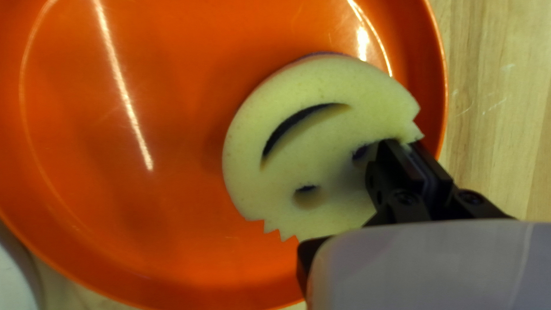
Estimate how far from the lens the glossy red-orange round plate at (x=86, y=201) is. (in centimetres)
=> roughly 18.8 centimeters
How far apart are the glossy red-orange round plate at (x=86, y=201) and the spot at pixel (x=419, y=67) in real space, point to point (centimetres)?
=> roughly 21.3 centimeters
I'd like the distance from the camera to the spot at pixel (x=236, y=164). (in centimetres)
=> roughly 15.3 centimeters
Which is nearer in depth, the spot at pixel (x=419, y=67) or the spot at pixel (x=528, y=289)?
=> the spot at pixel (x=528, y=289)
